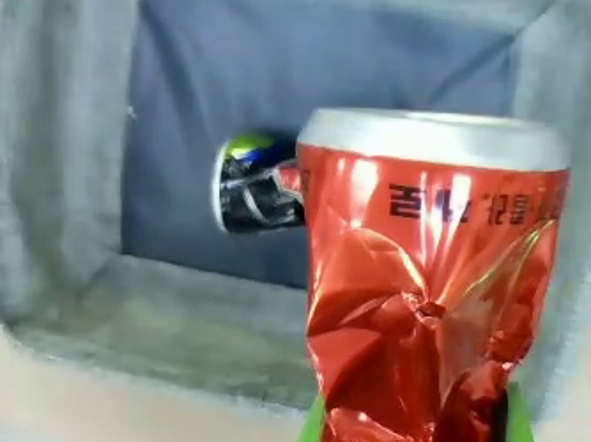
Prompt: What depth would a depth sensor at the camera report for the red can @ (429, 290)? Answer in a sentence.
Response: The camera is 107 mm from the red can @ (429, 290).

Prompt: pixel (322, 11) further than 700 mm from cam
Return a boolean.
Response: false

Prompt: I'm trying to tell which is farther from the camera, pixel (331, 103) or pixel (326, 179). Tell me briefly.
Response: Pixel (331, 103), by depth.

